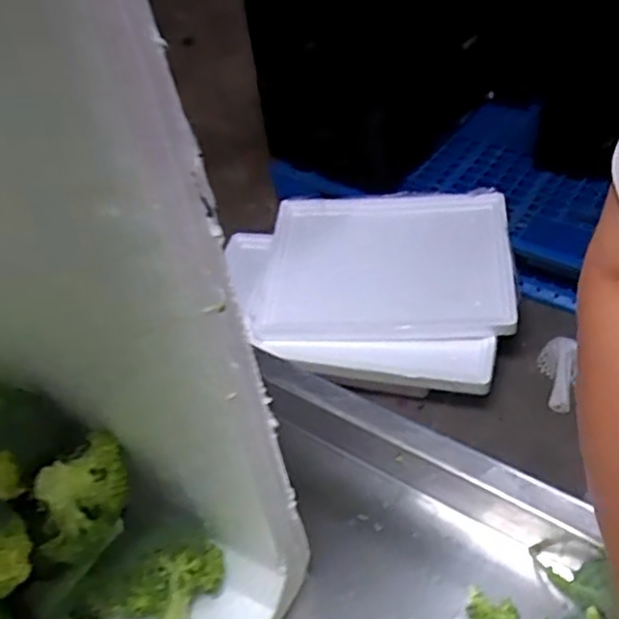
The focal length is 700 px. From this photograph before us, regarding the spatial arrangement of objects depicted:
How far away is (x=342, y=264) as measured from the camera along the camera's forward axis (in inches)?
65.94

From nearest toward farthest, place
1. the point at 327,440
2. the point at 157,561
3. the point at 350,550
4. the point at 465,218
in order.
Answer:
1. the point at 157,561
2. the point at 350,550
3. the point at 327,440
4. the point at 465,218

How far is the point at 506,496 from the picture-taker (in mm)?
435

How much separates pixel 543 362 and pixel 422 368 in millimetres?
279

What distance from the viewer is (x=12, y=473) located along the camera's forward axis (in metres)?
0.380

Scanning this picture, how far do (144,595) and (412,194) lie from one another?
4.855 feet

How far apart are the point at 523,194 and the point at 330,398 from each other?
1.384 meters

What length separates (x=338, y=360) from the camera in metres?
1.486

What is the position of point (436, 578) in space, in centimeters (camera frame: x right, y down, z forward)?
(7.9, 16.6, 43.8)

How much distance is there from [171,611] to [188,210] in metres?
0.242

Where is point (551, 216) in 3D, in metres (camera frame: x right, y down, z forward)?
(0.586, -0.226, 1.647)

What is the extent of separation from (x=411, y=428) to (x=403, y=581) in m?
0.094

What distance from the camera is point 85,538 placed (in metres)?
0.372

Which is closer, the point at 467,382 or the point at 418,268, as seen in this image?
the point at 467,382

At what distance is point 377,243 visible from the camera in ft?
5.531

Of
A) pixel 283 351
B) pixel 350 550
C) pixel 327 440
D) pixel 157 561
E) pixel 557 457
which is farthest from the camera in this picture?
pixel 283 351

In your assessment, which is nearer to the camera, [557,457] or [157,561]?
[157,561]

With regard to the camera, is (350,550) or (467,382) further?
(467,382)

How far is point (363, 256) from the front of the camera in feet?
5.463

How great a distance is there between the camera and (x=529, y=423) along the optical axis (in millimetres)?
1395

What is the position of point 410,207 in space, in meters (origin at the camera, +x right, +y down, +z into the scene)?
(0.252, -0.255, 1.726)

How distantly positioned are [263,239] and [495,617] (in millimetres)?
1467

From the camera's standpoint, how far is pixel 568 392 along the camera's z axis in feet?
4.616
